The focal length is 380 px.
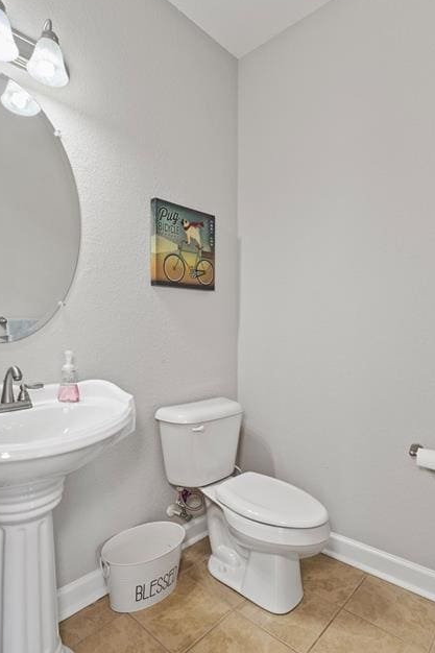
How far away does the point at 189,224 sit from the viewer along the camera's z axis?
1803mm

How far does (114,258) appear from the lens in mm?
1493

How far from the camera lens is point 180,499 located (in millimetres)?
1725

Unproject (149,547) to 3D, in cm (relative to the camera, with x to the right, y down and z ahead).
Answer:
(-29, 94, 156)

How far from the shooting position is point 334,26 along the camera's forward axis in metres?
1.76

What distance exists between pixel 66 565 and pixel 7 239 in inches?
46.5

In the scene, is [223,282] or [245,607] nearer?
[245,607]

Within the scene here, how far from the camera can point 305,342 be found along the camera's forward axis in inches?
72.8

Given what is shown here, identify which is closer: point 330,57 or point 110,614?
point 110,614

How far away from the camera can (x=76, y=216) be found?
54.2 inches

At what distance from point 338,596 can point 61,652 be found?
40.9 inches

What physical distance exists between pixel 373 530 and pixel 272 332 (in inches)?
39.2

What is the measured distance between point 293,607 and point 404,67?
7.08 ft

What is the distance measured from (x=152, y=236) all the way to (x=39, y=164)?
0.51 m

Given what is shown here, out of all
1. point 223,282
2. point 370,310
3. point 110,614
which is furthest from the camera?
point 223,282

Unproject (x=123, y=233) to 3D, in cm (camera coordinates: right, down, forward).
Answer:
(-38, -38, 153)

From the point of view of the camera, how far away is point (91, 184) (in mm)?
1421

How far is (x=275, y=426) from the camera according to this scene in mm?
1952

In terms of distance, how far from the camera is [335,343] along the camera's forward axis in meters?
1.75

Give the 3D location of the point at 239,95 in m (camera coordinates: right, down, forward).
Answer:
(0.12, -1.27, 2.12)

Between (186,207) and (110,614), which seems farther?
(186,207)

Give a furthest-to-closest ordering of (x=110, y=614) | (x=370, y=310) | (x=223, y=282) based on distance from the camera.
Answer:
1. (x=223, y=282)
2. (x=370, y=310)
3. (x=110, y=614)

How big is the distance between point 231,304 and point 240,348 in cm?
26
